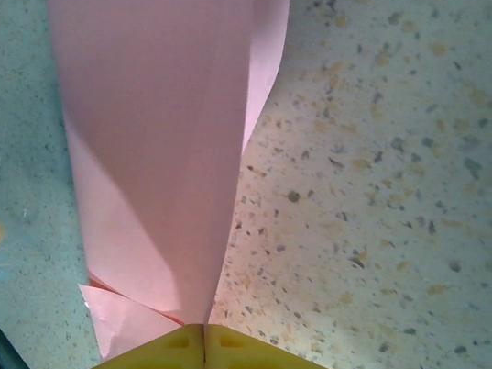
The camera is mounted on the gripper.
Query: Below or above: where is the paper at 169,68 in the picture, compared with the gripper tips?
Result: above
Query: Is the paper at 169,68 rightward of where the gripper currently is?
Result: no
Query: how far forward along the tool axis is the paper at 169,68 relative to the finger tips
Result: around 0.07m
